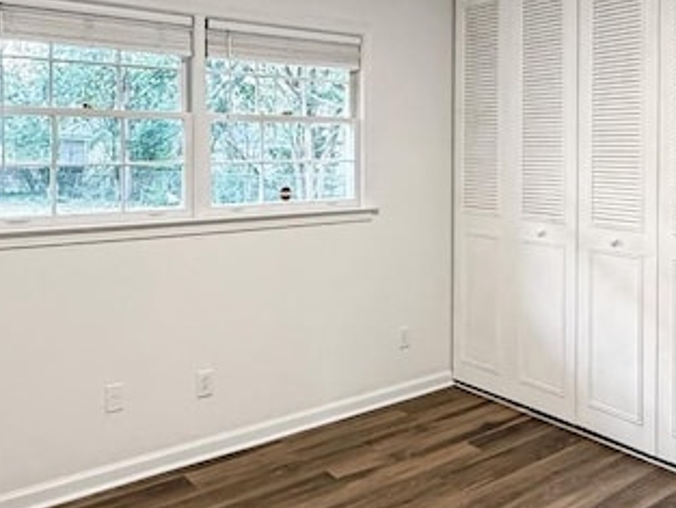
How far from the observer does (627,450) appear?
344 centimetres

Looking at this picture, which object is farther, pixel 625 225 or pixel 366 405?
pixel 366 405

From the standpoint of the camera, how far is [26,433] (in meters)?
3.04

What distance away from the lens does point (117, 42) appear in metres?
3.18

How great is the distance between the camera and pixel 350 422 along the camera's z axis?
3921mm

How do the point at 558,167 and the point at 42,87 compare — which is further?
the point at 558,167

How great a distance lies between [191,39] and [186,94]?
9.5 inches

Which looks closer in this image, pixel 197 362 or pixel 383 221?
pixel 197 362

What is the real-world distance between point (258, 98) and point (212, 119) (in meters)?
0.30

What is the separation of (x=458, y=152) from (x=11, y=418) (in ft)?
8.96

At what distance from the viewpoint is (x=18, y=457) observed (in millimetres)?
3025

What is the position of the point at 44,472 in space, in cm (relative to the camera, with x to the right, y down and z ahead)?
(-120, 90, 309)

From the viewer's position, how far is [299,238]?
12.4 feet

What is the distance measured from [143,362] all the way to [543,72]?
2.44 metres

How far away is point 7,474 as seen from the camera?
300 centimetres

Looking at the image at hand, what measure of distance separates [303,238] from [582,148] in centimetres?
148

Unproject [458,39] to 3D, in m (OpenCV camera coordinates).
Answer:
(0.72, -1.26, 4.28)

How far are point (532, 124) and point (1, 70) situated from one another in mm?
2512

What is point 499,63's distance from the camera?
13.2 ft

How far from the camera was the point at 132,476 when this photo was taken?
10.8 ft

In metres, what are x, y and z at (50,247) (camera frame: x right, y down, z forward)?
(-1.15, -0.03, 3.06)
